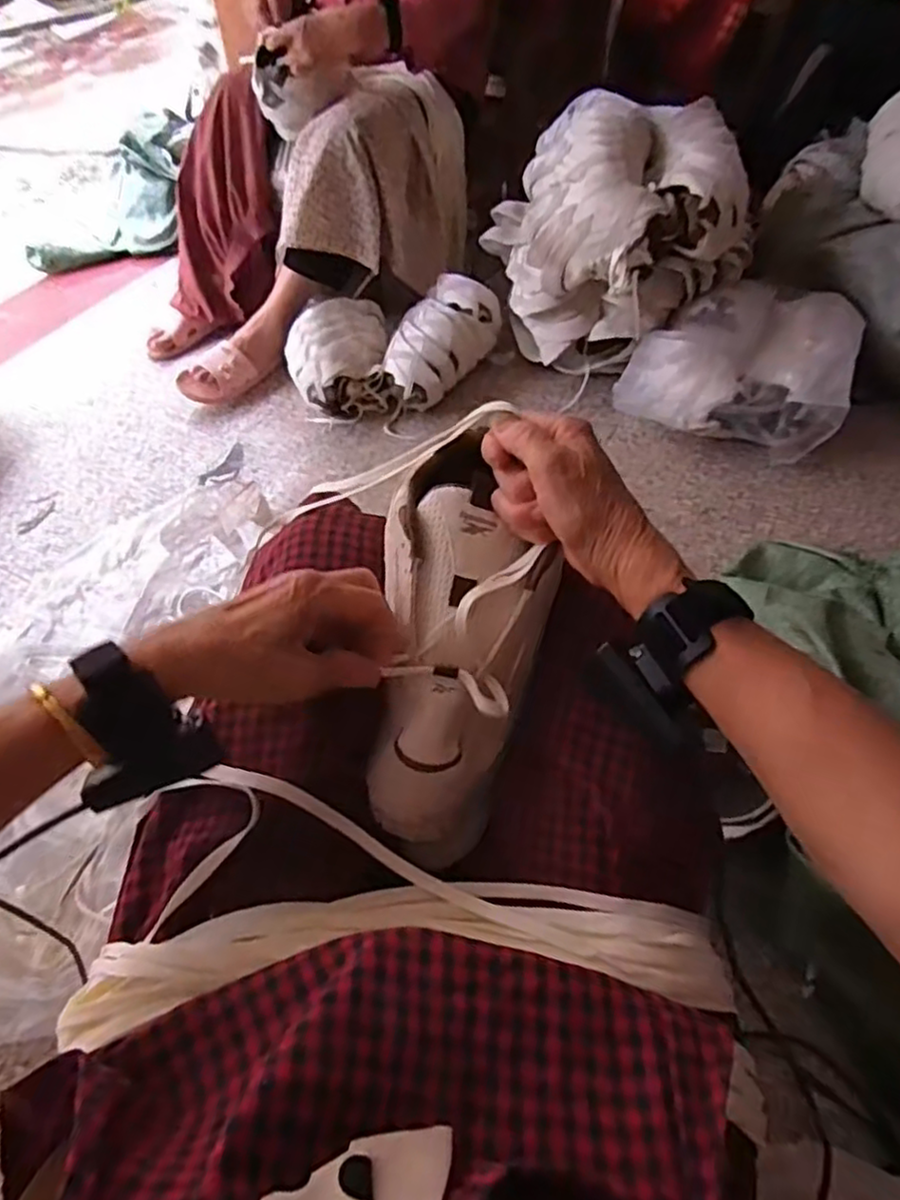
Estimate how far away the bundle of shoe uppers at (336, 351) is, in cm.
126.7
